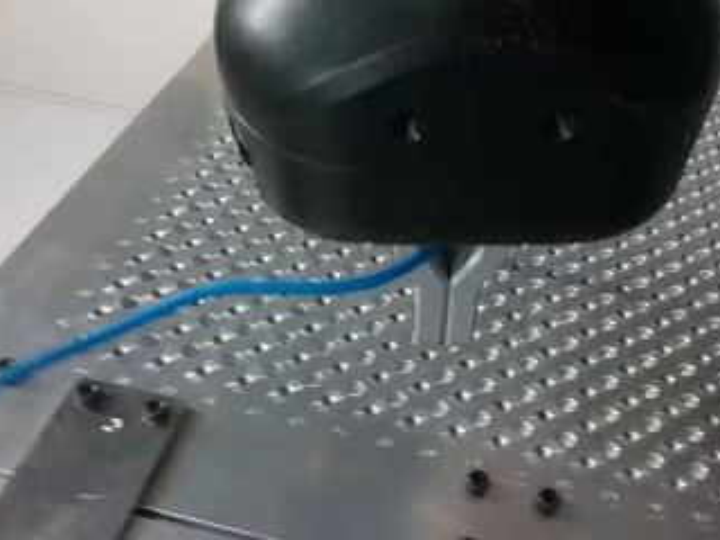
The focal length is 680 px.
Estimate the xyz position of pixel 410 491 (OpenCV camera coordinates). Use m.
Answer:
(0.021, 0.093, 0.284)

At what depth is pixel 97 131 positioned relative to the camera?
1635 mm

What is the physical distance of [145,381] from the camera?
0.314 metres

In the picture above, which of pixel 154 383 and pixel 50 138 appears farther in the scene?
pixel 50 138

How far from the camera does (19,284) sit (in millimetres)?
351

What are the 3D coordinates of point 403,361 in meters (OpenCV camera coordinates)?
(0.022, 0.045, 0.335)

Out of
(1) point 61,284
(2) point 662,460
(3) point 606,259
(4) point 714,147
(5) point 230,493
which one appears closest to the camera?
(5) point 230,493

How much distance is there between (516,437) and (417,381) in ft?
0.173

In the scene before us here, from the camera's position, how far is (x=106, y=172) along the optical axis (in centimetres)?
42.2

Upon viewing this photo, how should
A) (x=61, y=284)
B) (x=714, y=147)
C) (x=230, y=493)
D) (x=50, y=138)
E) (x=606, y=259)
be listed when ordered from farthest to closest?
1. (x=50, y=138)
2. (x=714, y=147)
3. (x=606, y=259)
4. (x=61, y=284)
5. (x=230, y=493)

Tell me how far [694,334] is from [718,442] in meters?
0.069

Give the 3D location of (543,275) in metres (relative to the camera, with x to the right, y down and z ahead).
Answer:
(0.105, 0.003, 0.389)

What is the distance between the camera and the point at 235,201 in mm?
412

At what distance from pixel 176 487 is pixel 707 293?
0.307 metres

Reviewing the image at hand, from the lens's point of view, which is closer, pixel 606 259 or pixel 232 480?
pixel 232 480

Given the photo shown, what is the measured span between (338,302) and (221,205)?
0.102 meters

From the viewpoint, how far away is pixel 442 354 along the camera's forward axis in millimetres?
339

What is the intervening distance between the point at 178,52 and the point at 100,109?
29.3cm

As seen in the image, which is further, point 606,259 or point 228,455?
point 606,259

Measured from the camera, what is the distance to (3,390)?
30.5 cm

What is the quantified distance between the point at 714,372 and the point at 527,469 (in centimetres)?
12.5

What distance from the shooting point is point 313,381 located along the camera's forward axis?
323 mm

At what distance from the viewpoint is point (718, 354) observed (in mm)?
358
